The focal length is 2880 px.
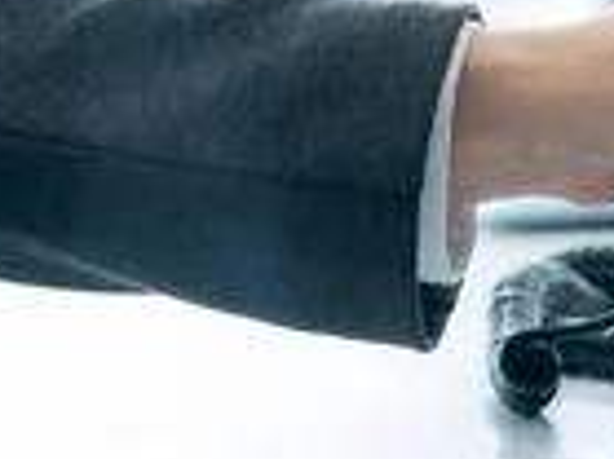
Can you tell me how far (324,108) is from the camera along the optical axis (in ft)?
2.41

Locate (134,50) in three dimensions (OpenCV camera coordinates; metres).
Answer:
(-0.05, -0.05, 0.76)

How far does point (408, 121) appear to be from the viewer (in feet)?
2.40

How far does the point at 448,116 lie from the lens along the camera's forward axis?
0.74 metres

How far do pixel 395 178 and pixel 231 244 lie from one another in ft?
0.17

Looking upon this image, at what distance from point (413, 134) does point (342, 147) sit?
0.02m

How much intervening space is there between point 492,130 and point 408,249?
0.12ft

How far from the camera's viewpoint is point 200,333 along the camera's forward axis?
3.05ft

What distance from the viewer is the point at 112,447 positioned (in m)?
0.76

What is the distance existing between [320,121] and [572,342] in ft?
0.42

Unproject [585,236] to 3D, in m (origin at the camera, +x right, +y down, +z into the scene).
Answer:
(0.11, 0.00, 1.17)

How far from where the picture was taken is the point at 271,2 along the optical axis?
2.47ft

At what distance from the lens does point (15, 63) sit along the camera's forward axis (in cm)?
78

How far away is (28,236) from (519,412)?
0.47 feet

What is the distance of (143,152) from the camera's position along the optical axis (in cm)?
76

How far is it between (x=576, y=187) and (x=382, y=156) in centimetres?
7

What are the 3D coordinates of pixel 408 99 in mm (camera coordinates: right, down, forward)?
(26, -33, 734)

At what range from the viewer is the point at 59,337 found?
93cm
